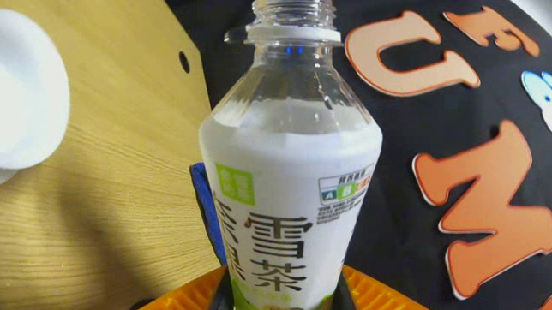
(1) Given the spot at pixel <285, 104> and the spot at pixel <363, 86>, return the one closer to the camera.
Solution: the spot at pixel <285, 104>
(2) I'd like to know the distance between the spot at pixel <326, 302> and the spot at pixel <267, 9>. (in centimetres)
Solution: 12.9 centimeters
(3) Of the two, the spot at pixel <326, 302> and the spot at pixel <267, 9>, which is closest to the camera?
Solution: the spot at pixel <267, 9>
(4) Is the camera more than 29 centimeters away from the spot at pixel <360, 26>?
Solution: yep
